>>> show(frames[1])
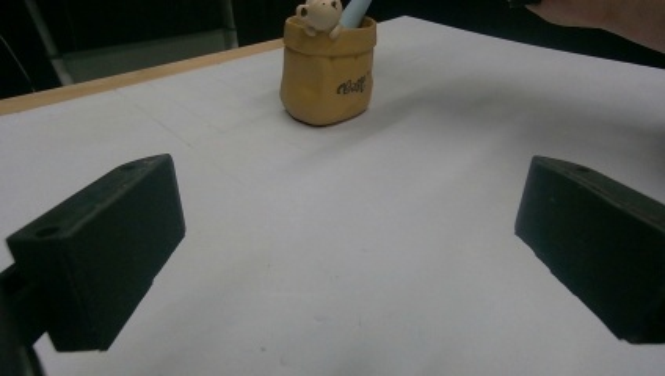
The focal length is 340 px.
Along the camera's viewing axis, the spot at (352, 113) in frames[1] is 30.0 centimetres out.
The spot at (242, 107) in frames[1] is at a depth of 32.2 centimetres.
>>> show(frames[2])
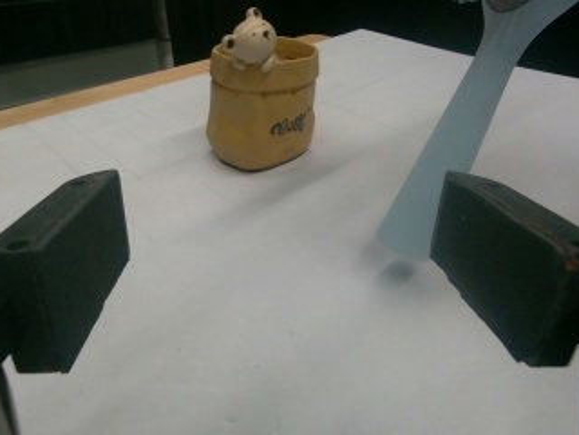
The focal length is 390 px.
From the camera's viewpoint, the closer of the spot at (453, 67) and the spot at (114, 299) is the spot at (114, 299).
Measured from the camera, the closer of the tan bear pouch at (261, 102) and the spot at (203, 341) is the spot at (203, 341).
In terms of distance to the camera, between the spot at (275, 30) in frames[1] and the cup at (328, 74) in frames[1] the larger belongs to the spot at (275, 30) in frames[1].
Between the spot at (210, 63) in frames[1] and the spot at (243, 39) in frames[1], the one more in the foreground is the spot at (210, 63) in frames[1].
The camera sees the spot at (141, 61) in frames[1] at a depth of 152.9 centimetres.
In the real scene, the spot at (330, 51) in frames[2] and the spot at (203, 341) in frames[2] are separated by 47.5 centimetres, point to point.
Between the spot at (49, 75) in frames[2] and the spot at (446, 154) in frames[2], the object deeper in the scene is the spot at (49, 75) in frames[2].
